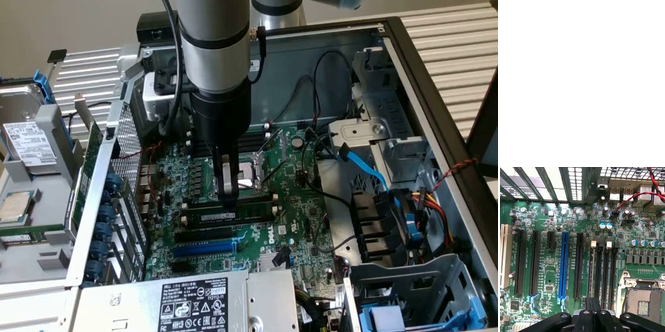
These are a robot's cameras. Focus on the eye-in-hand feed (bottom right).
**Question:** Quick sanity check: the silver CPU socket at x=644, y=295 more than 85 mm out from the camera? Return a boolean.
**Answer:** true

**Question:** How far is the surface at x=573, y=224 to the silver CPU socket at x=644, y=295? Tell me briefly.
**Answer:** roughly 144 mm

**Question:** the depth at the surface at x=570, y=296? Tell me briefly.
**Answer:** Somewhere near 191 mm.

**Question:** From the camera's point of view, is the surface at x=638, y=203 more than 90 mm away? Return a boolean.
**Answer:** true

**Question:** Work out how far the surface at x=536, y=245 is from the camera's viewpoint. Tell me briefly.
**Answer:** Approximately 186 mm.

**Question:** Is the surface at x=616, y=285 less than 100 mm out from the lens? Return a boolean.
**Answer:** false

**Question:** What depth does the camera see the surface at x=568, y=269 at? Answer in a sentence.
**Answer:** I'd estimate 193 mm.

